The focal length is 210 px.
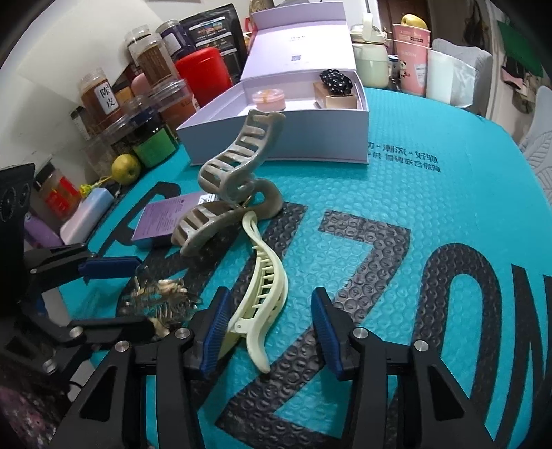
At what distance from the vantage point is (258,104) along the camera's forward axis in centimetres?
30.0

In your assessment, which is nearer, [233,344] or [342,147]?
[233,344]

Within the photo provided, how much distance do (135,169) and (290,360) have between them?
1.144 feet

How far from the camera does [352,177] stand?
0.603ft

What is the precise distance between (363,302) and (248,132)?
0.143 metres

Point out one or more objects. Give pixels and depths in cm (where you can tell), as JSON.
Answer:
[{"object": "wooden block", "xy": [336, 100], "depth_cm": 23.1}, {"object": "small pink round jar", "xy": [265, 99], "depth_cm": 28.7}, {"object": "pink cup", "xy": [412, 57]}, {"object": "teal mat", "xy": [431, 214], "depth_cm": 13.9}, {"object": "lavender box", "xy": [279, 146]}, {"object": "purple card", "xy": [162, 221], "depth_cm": 18.2}]

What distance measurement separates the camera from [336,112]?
0.161 m

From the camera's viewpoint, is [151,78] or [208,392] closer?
[208,392]

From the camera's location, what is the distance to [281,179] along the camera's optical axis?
202mm

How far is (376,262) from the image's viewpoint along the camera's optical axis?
0.130 metres

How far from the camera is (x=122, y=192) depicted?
29.6 cm

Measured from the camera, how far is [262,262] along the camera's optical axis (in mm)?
135

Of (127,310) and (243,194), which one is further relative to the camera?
(243,194)

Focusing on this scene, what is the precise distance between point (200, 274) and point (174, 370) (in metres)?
0.105

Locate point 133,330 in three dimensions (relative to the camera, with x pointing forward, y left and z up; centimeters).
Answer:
(9.6, 8.0, -5.5)

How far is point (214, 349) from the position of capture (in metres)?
0.078

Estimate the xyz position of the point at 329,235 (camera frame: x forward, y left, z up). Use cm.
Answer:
(15.2, -4.3, 0.0)

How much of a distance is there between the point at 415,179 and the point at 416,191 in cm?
1.8
